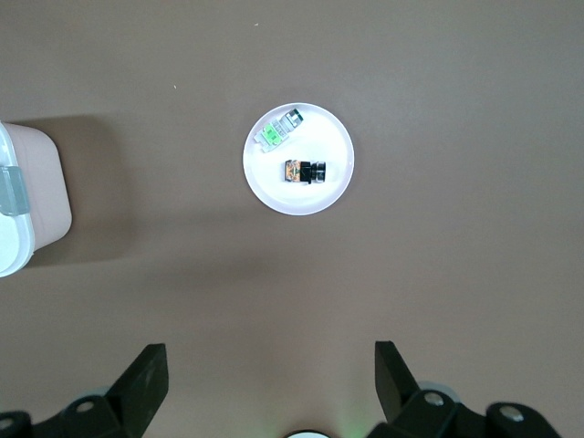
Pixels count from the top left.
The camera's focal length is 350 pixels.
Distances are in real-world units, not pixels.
how far between the spot at pixel (255, 95) and the spot at pixel (440, 117)
Tell me briefly.
Around 309 millimeters, point to point.

how far between the spot at pixel (460, 226) and the spot at pixel (88, 317)
Tell me briefly.
Around 707 millimeters, point to point.

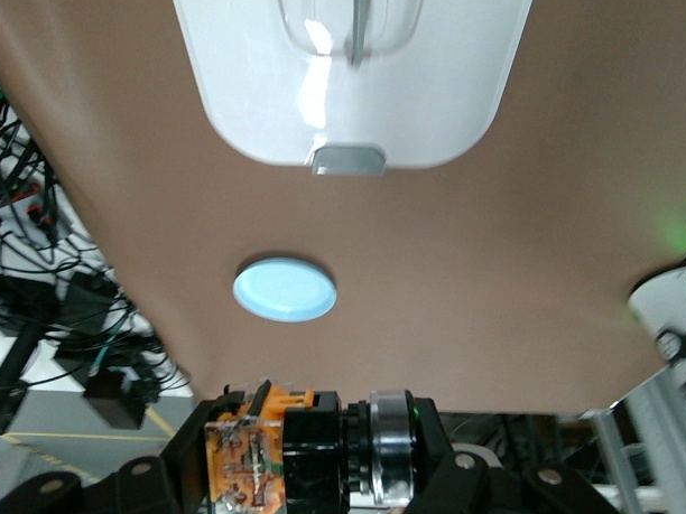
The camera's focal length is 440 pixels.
how far between the spot at pixel (322, 194) and the spot at pixel (450, 213)
Tell me briefly.
Around 193 millimeters, point to point.

how far between the spot at pixel (489, 110) and the spot at pixel (188, 358)
Tell me briefly.
Around 947 millimeters, point to point.

